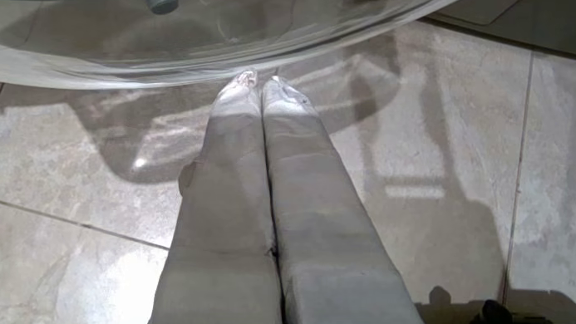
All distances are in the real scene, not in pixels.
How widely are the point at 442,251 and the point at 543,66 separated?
0.299 meters

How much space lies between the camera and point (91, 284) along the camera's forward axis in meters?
0.632

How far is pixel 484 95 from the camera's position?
0.771 meters

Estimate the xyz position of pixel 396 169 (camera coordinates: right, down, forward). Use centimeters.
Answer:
(13.4, 0.8, 72.6)

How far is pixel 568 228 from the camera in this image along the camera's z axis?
2.458ft

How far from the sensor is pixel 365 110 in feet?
2.415

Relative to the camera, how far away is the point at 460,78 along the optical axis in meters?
0.771

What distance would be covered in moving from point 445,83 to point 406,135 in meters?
0.094

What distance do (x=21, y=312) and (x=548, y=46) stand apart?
29.48 inches

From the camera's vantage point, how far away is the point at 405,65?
0.760 m

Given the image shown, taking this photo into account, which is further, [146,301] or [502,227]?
[502,227]

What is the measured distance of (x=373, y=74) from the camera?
0.750m

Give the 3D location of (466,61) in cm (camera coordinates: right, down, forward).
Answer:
(23.7, -13.8, 77.8)

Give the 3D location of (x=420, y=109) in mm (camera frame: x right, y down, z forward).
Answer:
(170, -71, 751)

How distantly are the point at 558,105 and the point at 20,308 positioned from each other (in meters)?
0.736

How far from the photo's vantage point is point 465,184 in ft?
2.422

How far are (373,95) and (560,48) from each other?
25.8cm

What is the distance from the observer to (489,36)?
0.788 metres

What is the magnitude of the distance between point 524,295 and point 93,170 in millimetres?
549
